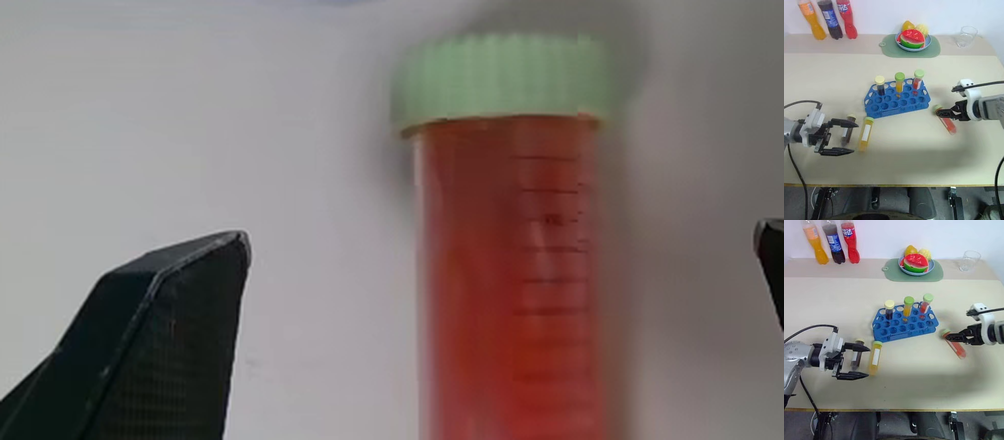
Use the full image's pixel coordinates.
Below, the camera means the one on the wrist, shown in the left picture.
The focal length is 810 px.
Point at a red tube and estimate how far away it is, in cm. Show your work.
Location: (511, 374)
Edge pixels: (419, 316), (600, 313)
Size in the image = sqrt((600 - 419)^2 + (316 - 313)^2) = 181 px
Real size ≈ 2.8 cm
Distance from the camera = focal length * real size / size in the image = 810 * 2.8 / 181 = 12.5 cm
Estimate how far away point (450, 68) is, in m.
0.122
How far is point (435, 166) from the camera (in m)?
0.125
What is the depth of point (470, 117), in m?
0.120
